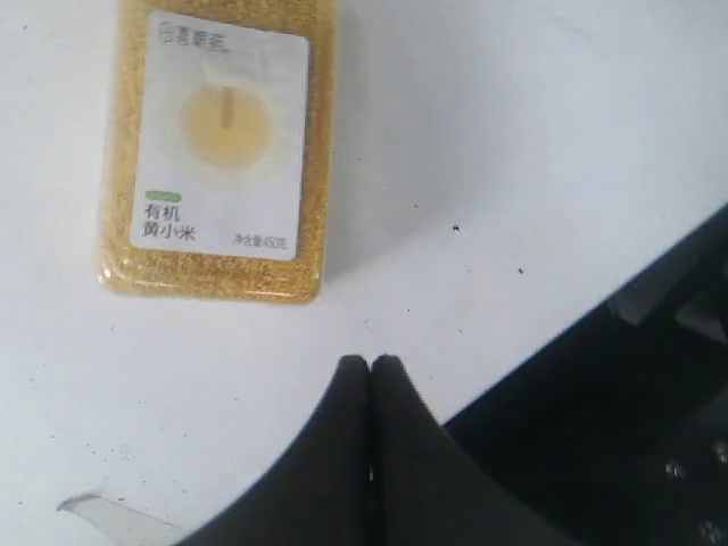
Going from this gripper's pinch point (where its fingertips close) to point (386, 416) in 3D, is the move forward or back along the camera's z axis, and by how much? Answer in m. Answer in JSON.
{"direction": "back", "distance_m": 0.030}

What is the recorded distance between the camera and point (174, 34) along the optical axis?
198mm

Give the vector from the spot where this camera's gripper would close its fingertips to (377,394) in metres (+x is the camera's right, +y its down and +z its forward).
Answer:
(0.001, -0.007, -0.023)

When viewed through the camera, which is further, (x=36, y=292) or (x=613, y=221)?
(x=613, y=221)

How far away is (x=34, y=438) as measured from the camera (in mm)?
223

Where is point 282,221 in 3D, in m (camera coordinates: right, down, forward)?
(-0.029, -0.010, 0.203)

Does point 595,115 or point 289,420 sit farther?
point 595,115

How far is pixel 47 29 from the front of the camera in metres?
0.237

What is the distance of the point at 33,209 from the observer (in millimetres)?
230

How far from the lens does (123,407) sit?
233mm

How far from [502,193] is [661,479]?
0.169m

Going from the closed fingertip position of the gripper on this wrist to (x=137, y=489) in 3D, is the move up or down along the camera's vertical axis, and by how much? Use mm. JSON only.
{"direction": "down", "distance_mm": 67}

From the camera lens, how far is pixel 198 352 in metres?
0.242

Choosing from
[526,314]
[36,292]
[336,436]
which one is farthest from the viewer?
[526,314]

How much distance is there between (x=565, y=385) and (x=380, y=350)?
11.5cm

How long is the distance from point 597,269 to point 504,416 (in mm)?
93

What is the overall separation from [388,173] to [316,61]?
7.5cm

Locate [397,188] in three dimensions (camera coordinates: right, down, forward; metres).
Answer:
(0.017, -0.029, 0.272)

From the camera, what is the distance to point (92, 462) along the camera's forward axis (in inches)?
8.98

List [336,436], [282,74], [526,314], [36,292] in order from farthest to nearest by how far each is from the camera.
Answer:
[526,314] → [36,292] → [282,74] → [336,436]

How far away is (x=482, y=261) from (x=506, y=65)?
103mm

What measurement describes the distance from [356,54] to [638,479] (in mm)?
260

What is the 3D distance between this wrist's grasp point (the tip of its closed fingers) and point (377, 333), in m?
0.145

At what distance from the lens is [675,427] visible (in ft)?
0.971

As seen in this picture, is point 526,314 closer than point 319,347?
No

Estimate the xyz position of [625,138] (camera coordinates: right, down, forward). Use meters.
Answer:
(0.143, -0.060, 0.309)

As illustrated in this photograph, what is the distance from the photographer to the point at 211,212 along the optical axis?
0.646ft
